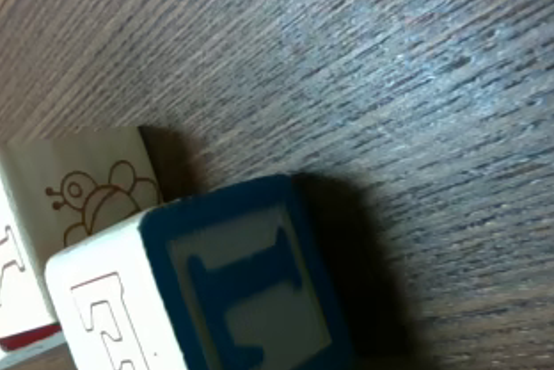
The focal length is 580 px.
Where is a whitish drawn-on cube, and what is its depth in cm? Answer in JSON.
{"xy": [194, 296], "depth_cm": 7.3}
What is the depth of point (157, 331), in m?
0.072
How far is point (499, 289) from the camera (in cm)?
7.1
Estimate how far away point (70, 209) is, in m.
0.099
